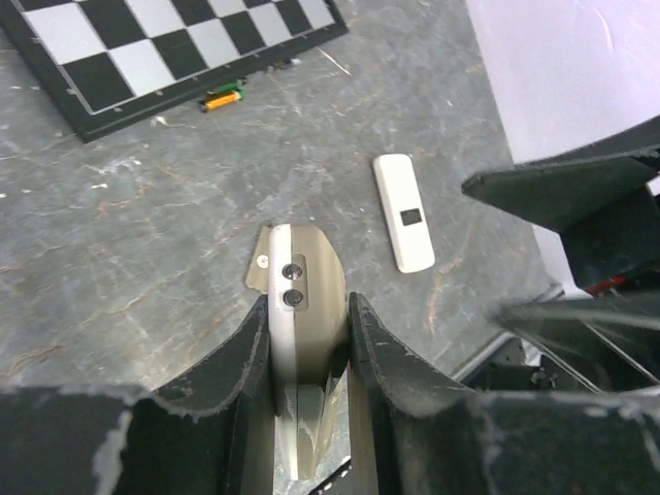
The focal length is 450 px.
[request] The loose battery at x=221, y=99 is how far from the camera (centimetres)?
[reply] 37.4 cm.
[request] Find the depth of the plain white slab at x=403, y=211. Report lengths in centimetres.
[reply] 49.6 cm.
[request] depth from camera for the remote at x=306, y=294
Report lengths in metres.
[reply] 0.114 m.
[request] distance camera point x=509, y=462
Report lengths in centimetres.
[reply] 3.1 cm.
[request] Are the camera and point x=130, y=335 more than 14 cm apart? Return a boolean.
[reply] True
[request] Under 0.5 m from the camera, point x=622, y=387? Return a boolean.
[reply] True
